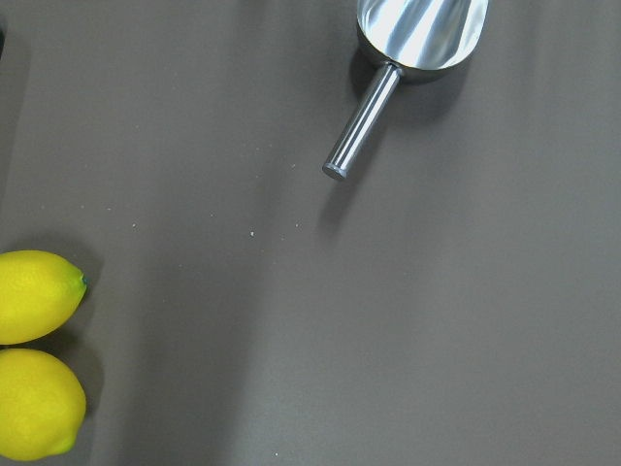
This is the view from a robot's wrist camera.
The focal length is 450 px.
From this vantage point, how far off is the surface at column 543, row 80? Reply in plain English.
It's roughly 38.1 cm from the lens.
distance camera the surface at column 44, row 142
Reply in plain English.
Depth: 37.7 cm.
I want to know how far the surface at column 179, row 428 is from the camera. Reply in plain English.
It's 36.1 cm away.
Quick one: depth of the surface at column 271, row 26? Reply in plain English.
Estimated at 38.4 cm.
